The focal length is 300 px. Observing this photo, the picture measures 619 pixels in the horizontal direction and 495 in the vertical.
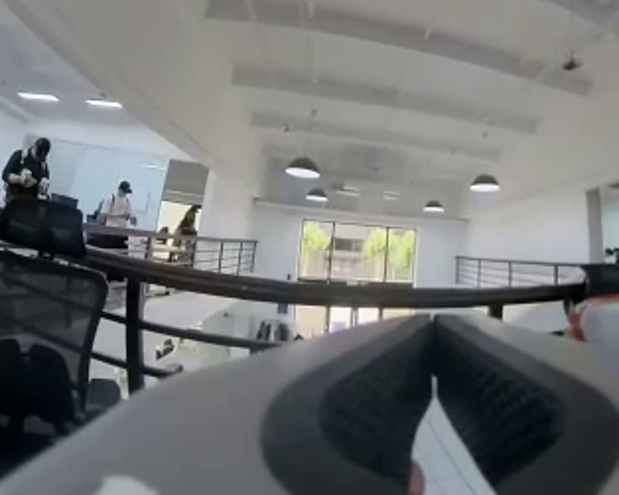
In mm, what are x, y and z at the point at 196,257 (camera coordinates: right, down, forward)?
(-1942, 207, 5448)

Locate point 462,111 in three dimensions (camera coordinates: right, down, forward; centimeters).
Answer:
(244.2, -222.6, 409.3)

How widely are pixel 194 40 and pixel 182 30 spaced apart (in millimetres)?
293

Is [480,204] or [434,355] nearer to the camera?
[434,355]

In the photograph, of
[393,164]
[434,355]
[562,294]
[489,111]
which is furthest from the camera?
[393,164]

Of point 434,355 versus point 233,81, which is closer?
point 434,355

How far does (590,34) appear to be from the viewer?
1640 mm

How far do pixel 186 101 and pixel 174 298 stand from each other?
2.795m

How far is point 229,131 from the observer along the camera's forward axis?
16.716 ft

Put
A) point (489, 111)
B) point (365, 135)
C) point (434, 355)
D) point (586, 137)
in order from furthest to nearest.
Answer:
point (365, 135) → point (489, 111) → point (586, 137) → point (434, 355)

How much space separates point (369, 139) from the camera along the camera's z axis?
5.425 metres

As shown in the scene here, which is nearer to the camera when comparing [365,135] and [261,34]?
[261,34]

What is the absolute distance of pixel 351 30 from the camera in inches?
113.27

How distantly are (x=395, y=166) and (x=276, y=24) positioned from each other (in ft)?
13.803

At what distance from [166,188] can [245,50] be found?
302.6 cm

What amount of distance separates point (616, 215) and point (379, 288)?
5.199m

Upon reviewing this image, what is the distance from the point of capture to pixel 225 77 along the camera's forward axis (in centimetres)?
435.4

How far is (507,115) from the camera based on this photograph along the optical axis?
3.979 metres

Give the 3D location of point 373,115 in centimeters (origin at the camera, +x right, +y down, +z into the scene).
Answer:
(103.0, -230.8, 482.6)

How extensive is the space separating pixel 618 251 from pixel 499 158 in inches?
117.64

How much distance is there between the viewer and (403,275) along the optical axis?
6.742 meters

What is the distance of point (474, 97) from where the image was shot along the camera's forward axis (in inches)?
148.42

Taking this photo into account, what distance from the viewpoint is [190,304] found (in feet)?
16.626
